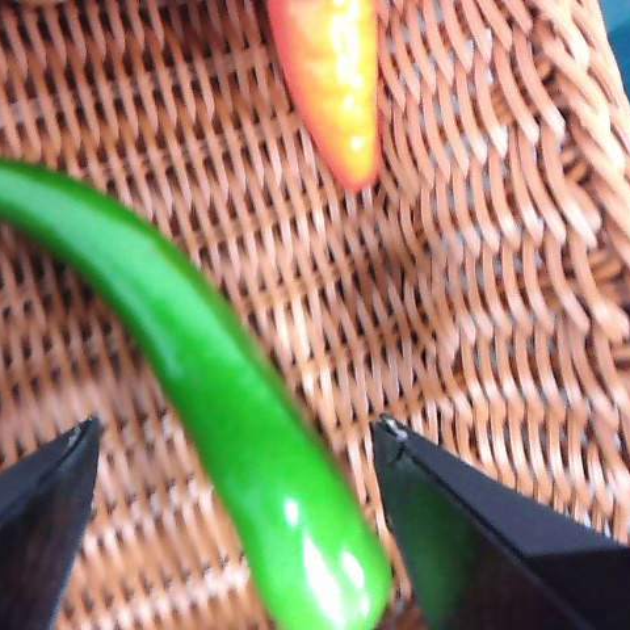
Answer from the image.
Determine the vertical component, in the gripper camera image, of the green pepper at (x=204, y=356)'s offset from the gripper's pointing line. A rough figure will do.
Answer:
Nudge it 15 mm up.
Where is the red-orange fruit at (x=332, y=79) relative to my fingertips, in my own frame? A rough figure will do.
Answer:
The red-orange fruit at (x=332, y=79) is 22 mm right, 74 mm up and 53 mm forward.
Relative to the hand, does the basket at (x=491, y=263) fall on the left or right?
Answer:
Pretty sure it's right.
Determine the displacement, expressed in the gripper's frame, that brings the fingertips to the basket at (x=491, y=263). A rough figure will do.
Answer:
In the end effector's frame, the offset from the fingertips to the basket at (x=491, y=263) is 61 mm right, 32 mm up and 37 mm forward.
